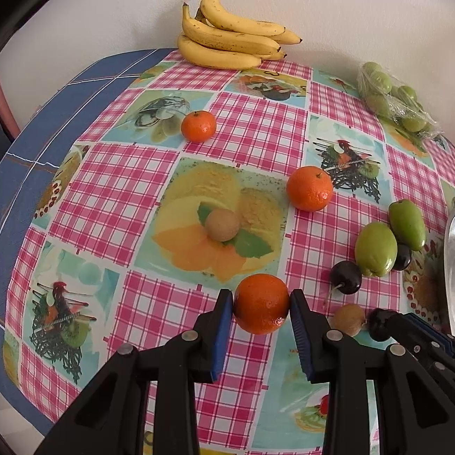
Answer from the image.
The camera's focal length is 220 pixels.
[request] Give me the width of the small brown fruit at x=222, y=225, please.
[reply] 2.6 centimeters.
